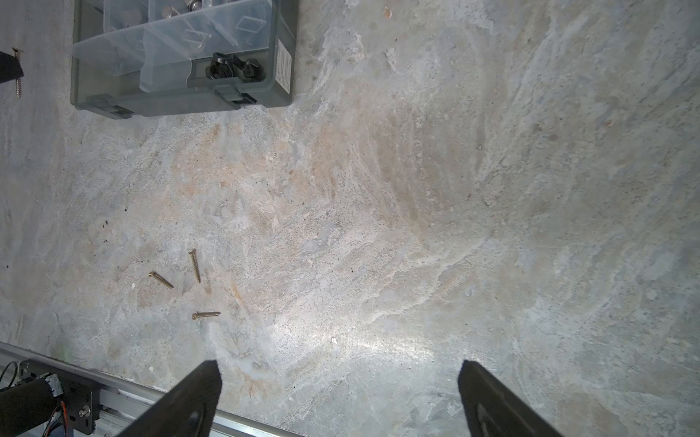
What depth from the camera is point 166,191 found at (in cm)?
32.8

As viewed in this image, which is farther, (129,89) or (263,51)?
(129,89)

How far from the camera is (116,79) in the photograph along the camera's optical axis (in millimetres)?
356

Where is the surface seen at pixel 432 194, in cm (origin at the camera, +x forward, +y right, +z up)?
(22.1, 8.5, 3.4)

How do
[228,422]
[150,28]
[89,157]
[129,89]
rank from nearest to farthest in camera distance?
[150,28] < [228,422] < [129,89] < [89,157]

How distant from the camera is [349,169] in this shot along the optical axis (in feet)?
0.809

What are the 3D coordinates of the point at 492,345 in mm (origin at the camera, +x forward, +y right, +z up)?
(207, 131, -87)

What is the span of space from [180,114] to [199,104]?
2.56 inches

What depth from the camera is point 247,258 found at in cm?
28.7

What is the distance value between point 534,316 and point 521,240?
0.058m

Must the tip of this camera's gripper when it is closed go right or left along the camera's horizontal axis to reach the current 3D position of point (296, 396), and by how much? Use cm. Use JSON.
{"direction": "left", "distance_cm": 4.4}

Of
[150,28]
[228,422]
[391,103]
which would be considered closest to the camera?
[391,103]

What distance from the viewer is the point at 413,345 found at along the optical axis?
228mm

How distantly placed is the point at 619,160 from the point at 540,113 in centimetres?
6.2

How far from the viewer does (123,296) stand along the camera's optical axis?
35.8cm

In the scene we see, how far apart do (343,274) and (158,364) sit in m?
0.295

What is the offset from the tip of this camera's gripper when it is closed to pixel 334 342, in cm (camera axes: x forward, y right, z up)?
(15.9, -0.3, -5.3)

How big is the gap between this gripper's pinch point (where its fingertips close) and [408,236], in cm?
15.8

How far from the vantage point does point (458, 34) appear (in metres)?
0.213

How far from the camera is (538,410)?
0.646ft

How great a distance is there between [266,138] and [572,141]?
0.280 metres

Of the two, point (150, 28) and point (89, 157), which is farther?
point (89, 157)

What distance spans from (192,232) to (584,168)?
39.7cm

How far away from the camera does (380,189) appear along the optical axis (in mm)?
237

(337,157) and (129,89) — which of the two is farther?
(129,89)

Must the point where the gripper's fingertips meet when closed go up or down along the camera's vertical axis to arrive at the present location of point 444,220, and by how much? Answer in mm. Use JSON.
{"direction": "up", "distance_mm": 62}

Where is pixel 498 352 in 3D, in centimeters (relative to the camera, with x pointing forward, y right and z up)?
(20.6, 13.5, -9.2)
